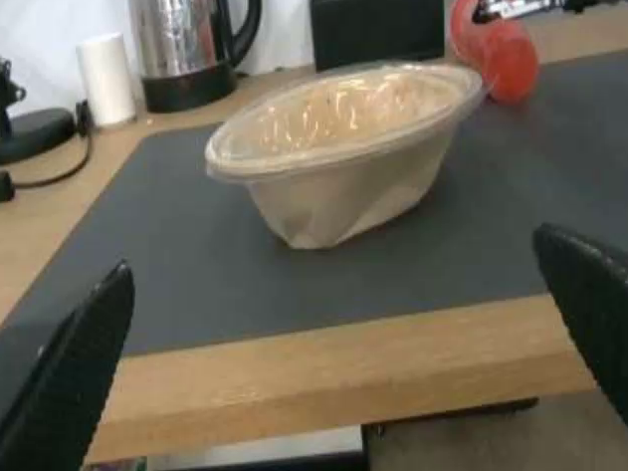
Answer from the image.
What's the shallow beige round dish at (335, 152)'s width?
16.6 centimeters.
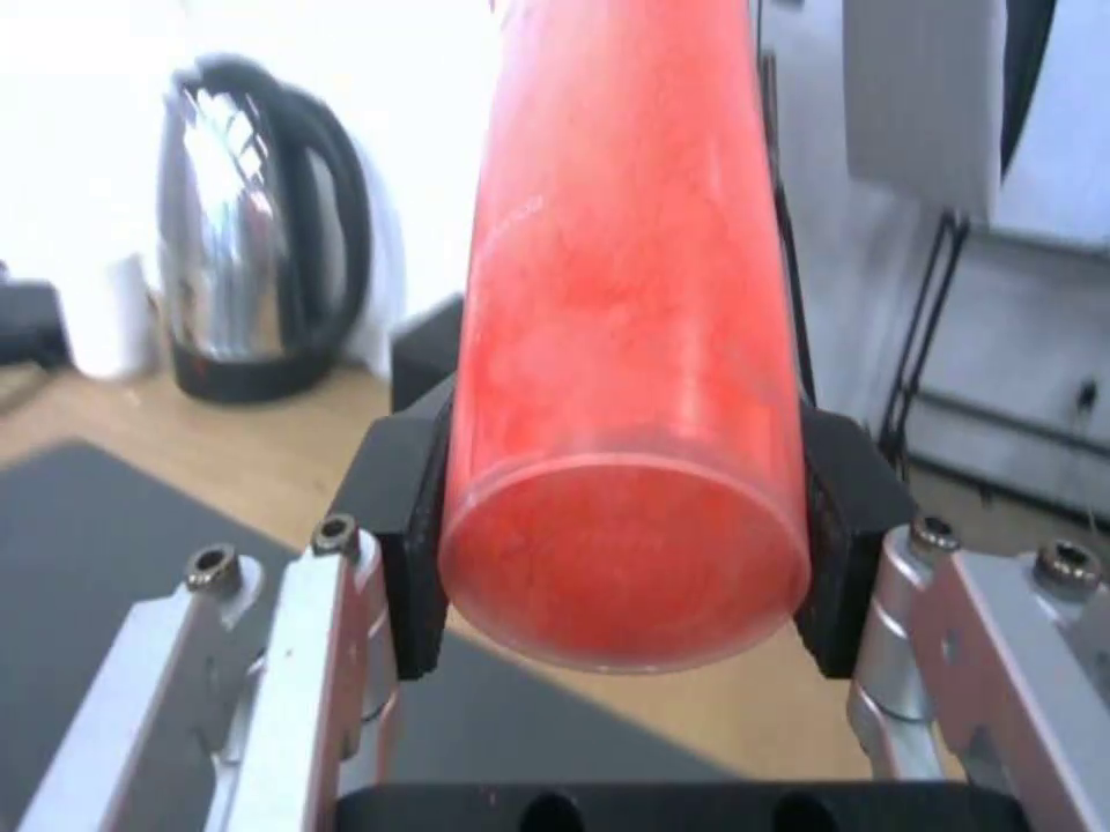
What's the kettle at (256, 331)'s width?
18.8 centimeters.
